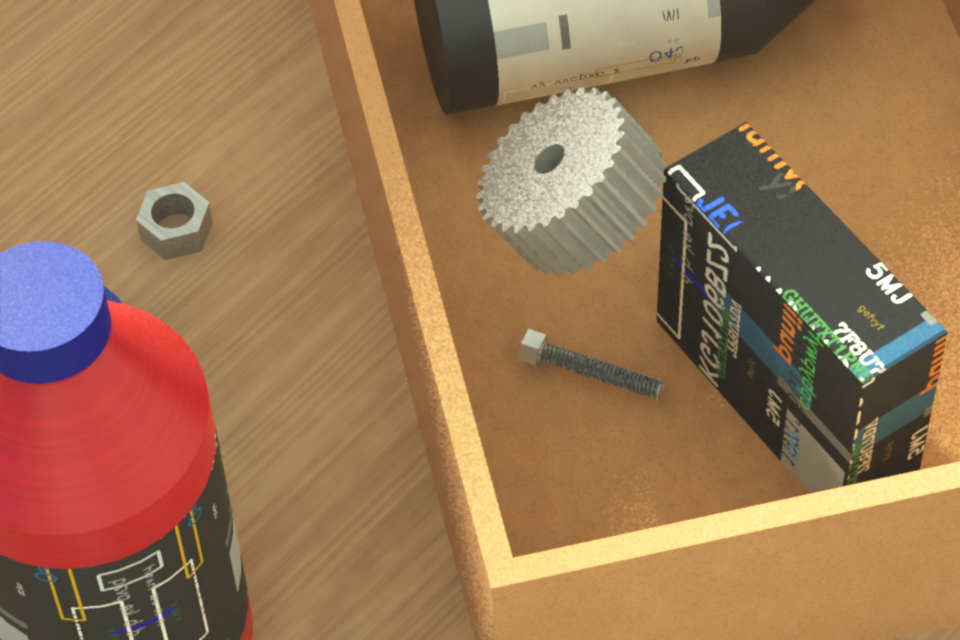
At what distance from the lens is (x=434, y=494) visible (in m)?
0.757

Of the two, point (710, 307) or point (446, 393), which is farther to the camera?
point (710, 307)

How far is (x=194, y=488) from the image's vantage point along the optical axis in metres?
0.643

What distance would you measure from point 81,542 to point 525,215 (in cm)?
15.7

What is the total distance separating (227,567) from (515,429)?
112 mm

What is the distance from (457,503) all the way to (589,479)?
67 mm

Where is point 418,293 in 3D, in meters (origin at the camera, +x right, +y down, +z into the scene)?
(-0.016, -0.007, 0.704)

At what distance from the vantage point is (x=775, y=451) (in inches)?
29.74

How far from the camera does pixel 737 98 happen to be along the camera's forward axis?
831 mm

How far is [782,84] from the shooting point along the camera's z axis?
2.736 feet

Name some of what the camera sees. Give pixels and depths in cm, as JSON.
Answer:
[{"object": "box", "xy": [794, 317], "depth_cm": 70.0}, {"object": "nut", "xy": [169, 206], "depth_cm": 81.2}]

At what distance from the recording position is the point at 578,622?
26.71 inches

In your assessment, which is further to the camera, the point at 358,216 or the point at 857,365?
the point at 358,216

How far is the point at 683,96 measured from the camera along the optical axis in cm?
83.2

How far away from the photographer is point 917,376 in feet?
2.301

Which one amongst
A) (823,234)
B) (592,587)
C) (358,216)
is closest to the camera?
(592,587)

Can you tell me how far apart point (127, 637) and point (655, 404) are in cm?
17.8

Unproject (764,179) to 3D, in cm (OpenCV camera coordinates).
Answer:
(7.6, -3.7, 72.1)
